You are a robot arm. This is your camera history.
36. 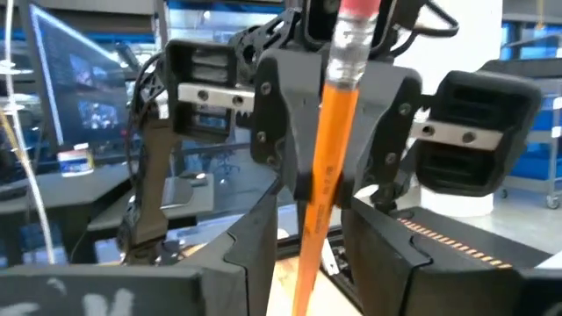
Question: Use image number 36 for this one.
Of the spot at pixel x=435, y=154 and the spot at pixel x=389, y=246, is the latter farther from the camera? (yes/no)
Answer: No

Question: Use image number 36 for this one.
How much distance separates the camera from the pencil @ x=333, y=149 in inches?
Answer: 2.9 in, roughly.

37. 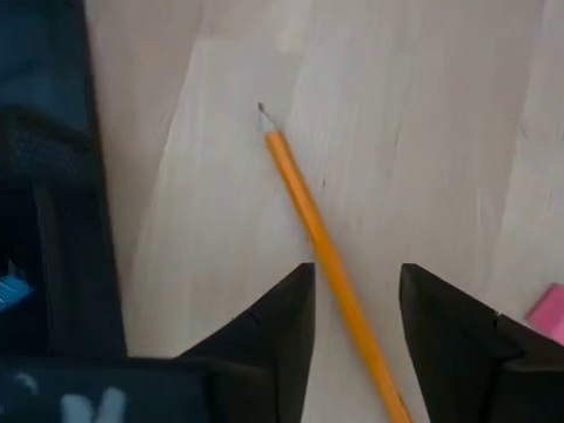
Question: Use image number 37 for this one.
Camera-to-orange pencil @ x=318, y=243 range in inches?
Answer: Roughly 5.9 in.

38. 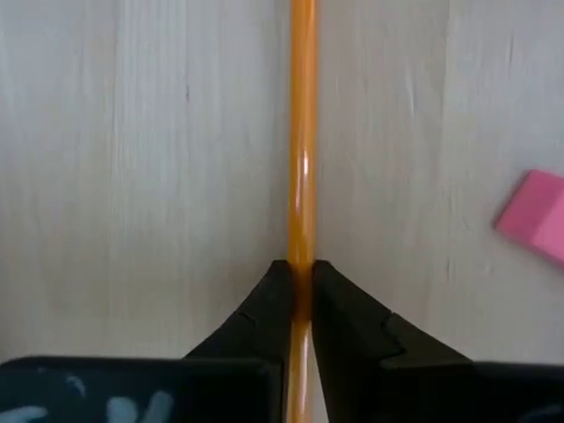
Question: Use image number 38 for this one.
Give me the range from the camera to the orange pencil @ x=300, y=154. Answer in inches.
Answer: Maybe 3.7 in.

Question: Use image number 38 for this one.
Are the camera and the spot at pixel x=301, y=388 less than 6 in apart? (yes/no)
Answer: Yes

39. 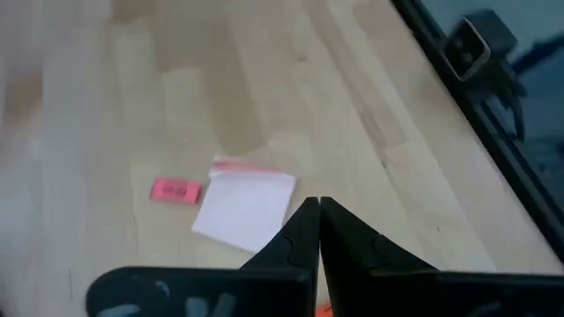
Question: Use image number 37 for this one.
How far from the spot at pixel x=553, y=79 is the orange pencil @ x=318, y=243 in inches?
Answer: My estimate is 4.7 in.

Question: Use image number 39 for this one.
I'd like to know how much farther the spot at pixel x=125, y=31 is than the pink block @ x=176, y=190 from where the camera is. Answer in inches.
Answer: Looks like 3.6 in.

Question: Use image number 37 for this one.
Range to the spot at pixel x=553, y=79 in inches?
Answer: Around 5.8 in.

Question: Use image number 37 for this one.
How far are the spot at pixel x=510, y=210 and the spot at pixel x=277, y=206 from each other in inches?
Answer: My estimate is 3.7 in.

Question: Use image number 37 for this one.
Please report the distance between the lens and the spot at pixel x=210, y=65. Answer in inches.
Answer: Roughly 6.6 in.

